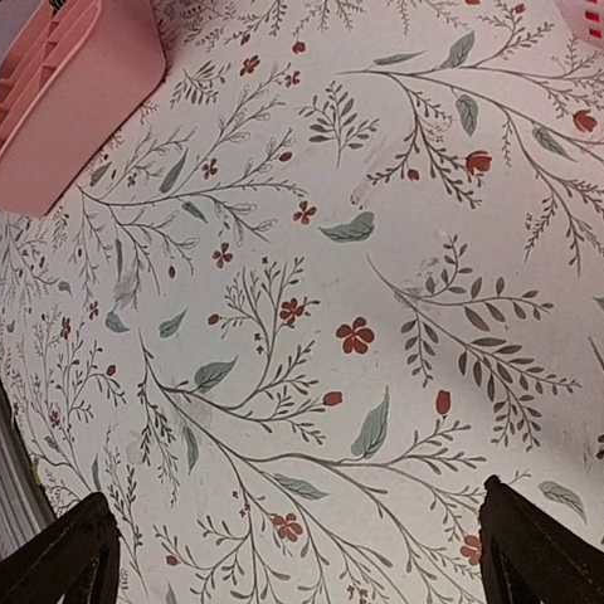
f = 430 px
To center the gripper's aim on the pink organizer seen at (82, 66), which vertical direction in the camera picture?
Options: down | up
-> up
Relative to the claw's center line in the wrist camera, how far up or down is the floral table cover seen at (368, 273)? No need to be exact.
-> up by 2 cm
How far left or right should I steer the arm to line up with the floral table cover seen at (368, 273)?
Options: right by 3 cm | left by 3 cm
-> right by 3 cm
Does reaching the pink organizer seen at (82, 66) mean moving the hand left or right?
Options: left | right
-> left
